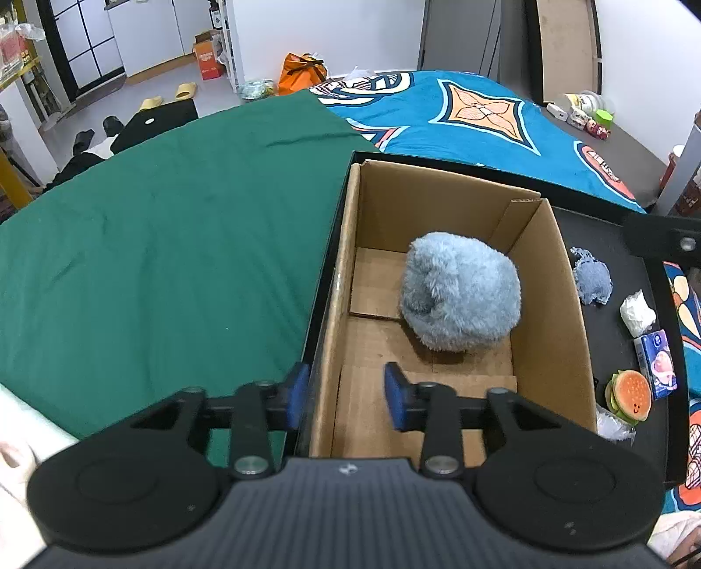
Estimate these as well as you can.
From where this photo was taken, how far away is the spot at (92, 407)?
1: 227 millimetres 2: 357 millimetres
1
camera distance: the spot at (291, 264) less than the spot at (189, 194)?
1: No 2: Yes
2
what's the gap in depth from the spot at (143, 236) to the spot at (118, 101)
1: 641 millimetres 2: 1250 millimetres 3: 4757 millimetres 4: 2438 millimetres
2
